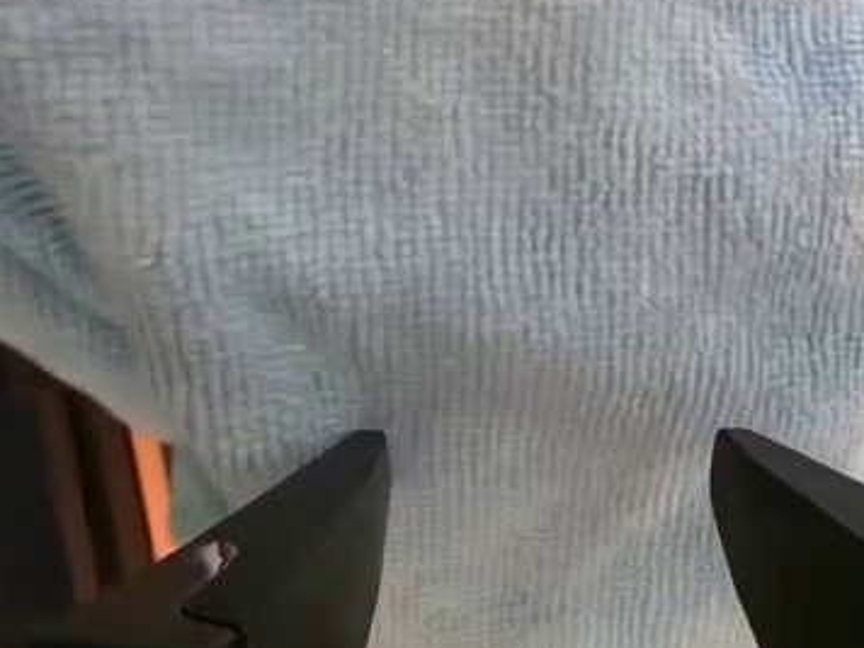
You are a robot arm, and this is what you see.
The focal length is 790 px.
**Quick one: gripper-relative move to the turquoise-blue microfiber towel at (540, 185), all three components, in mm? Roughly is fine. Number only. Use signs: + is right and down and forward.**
-5, -40, 1

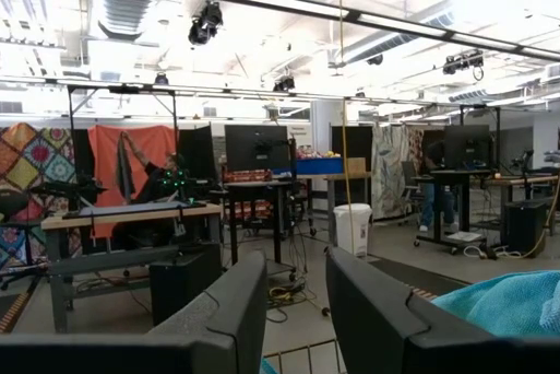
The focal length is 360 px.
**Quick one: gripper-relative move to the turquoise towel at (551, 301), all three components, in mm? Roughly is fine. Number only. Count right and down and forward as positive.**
214, 112, 135

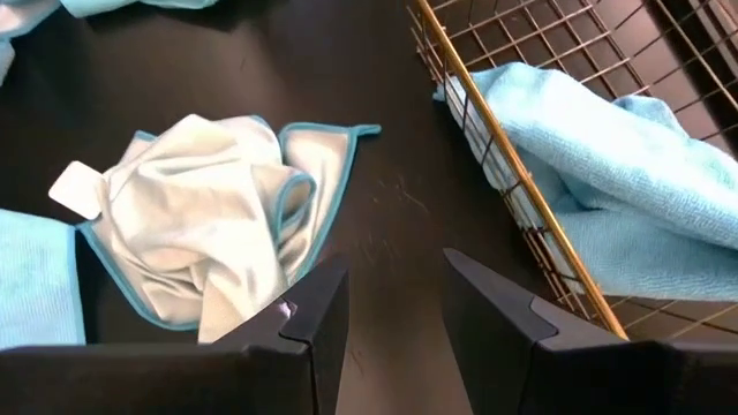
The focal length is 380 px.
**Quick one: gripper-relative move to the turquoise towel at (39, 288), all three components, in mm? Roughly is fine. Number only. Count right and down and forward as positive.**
-243, 92, 129

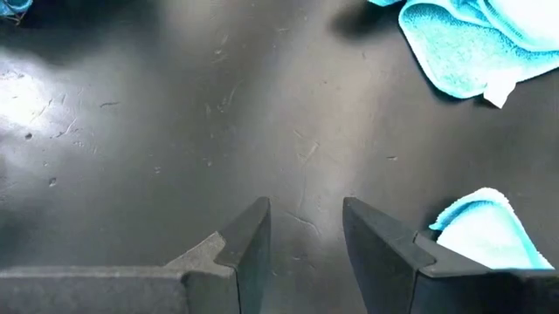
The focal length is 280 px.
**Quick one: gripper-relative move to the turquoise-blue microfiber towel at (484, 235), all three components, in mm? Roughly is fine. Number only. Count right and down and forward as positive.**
119, 51, 56

